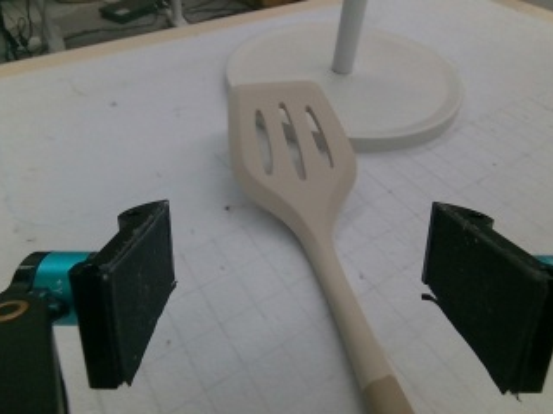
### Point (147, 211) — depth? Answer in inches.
Approximately 3.7 inches

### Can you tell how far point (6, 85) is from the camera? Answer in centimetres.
Approximately 32.1 centimetres

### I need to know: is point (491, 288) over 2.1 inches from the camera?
Yes

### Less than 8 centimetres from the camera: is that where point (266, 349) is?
No

